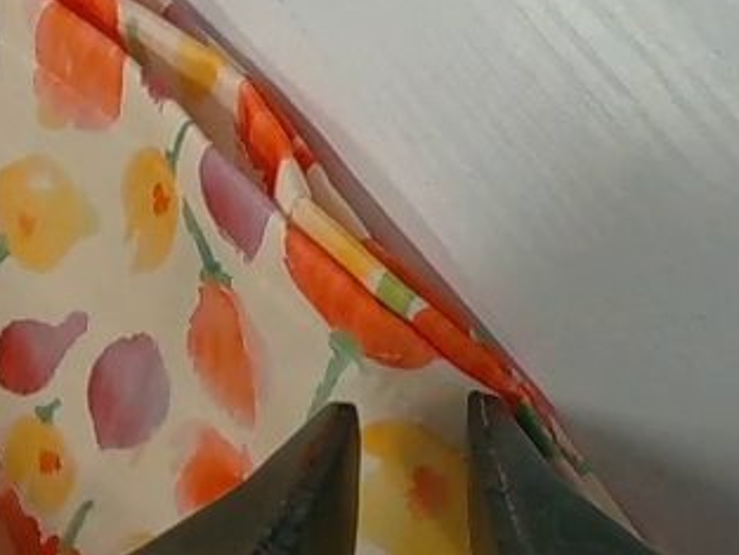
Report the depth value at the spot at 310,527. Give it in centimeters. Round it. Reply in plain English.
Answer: From the viewpoint of this photo, the spot at 310,527 is 10 cm away.
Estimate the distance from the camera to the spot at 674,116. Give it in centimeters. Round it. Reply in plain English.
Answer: The spot at 674,116 sits 11 cm from the camera.
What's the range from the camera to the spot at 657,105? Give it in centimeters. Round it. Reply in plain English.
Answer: The z-distance from the camera to the spot at 657,105 is 11 cm.
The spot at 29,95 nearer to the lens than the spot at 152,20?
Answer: no
